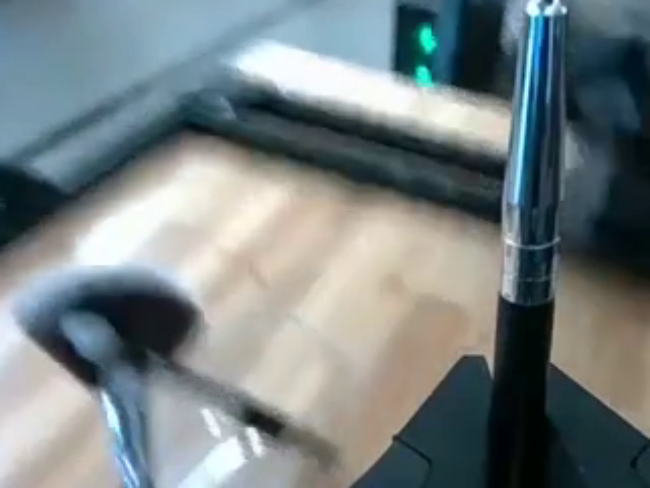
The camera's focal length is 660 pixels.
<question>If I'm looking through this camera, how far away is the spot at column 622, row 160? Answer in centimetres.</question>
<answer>41.3 cm</answer>
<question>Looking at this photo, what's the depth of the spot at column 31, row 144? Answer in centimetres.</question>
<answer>210.5 cm</answer>
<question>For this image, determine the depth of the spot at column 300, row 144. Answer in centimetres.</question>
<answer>53.2 cm</answer>
